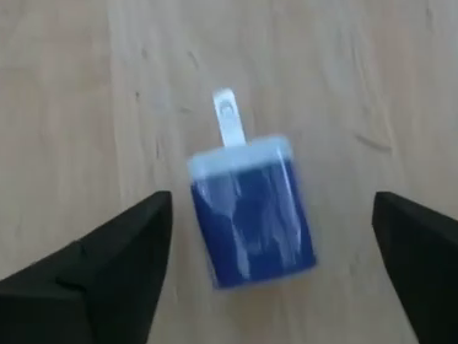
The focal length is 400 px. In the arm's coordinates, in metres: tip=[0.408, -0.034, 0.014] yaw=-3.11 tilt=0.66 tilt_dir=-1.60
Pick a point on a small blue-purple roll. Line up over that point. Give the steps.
Small blue-purple roll: at (252, 211)
Where the gripper would land: (272, 205)
Gap right in the image: about -0.006 m
Gap up in the image: about -0.003 m
Image right, in the arm's axes = (cos(yaw), sin(yaw)) = (cos(-3.11), sin(-3.11)) = (-1.000, -0.032)
Image up, in the arm's axes = (-sin(yaw), cos(yaw)) = (0.032, -1.000)
Move = gap right * image right + gap up * image up = -0.006 * (-1.000, -0.032) + (-0.003) * (0.032, -1.000) = (0.006, 0.003) m
Target = tip + move = (0.408, -0.034) + (0.006, 0.003) = (0.414, -0.031) m
Distance to move = sqrt(0.006^2 + 0.003^2) = 0.007 m
Lined up already (within 0.02 m)? 0.007 < 0.02, so yes
